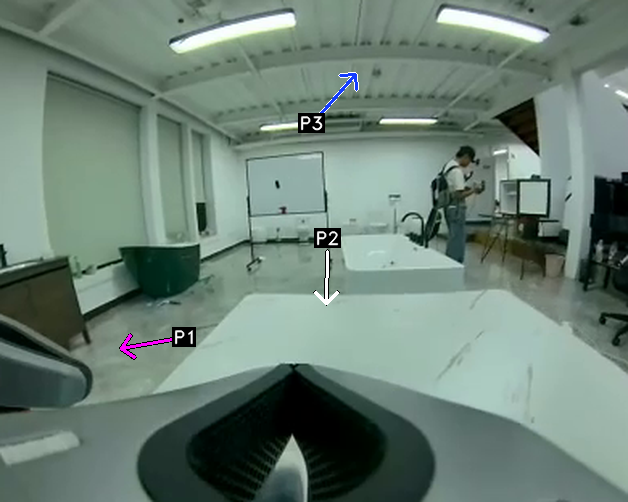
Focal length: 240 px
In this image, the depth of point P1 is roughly 1.55 m.
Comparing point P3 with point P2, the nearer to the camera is point P2.
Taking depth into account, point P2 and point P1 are 1.96 m apart.
